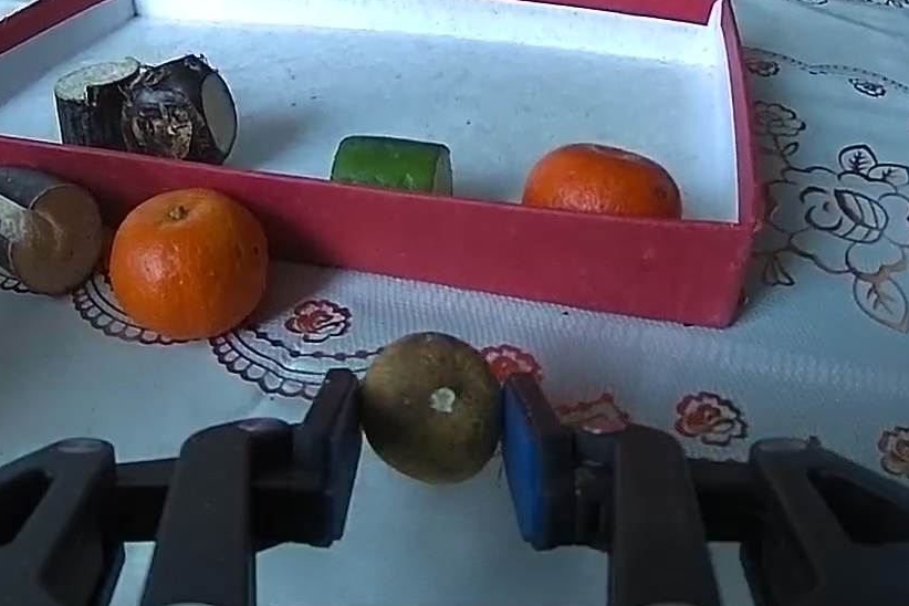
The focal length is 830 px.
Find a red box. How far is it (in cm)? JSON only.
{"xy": [685, 269], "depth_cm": 20.4}
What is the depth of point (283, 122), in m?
0.318
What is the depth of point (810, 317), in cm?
21.5
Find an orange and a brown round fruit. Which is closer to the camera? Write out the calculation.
Orange: at (187, 259), depth ~ 20.0 cm
Brown round fruit: at (432, 398), depth ~ 13.2 cm
Compare the depths: 13.2 < 20.0
Answer: brown round fruit
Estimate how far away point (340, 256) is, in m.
0.232
